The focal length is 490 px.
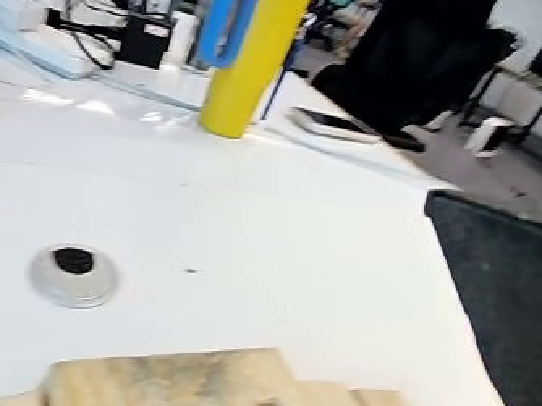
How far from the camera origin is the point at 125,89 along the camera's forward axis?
62.8 centimetres

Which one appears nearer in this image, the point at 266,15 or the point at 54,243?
the point at 54,243

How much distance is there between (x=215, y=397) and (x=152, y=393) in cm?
3.2

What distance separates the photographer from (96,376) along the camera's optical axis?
0.734ft

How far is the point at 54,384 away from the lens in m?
0.213

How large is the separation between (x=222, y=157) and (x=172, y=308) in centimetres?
27.2

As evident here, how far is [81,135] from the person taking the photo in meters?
0.472

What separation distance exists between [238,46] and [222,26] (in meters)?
0.035

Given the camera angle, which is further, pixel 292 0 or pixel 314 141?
pixel 314 141

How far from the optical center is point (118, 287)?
31.4 cm

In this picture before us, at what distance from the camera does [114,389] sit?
22.3 centimetres

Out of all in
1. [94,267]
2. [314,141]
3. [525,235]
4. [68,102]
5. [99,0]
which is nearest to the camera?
[525,235]

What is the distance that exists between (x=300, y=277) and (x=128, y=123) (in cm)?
26.8

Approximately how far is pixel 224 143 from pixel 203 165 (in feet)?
0.287

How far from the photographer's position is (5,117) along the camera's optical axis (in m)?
0.438

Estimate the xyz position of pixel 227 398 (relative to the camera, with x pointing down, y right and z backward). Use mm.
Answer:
(96, -22, -248)

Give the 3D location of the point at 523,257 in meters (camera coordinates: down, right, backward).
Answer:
(0.007, 0.034, -0.074)

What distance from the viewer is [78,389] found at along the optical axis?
0.703 feet

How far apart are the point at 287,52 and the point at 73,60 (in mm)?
272

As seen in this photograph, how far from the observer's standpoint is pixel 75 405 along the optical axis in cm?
20.8

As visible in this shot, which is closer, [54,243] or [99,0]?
[54,243]

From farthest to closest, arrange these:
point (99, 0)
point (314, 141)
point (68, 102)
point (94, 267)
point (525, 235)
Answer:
point (99, 0), point (314, 141), point (68, 102), point (94, 267), point (525, 235)

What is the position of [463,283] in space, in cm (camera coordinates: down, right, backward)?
(1.3, 3.1, -8.7)
